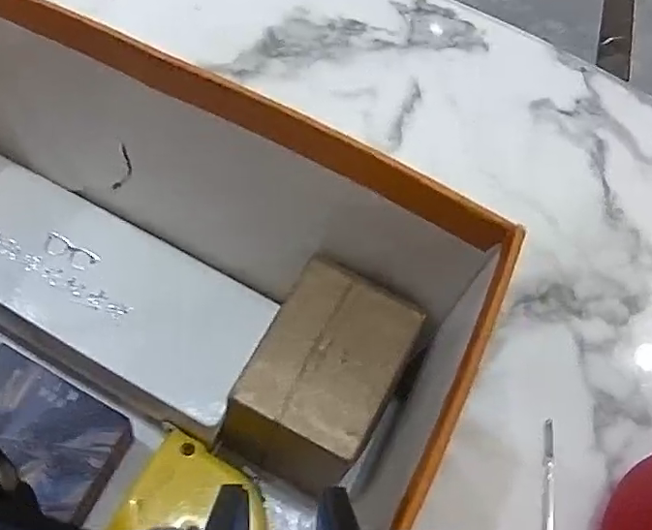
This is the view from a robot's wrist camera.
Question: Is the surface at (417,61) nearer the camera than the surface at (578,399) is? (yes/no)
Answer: no

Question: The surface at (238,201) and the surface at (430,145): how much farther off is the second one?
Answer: 11.7 cm more distance.

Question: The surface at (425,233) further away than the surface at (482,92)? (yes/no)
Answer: no

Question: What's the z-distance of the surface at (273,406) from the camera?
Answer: Close to 20.9 cm.

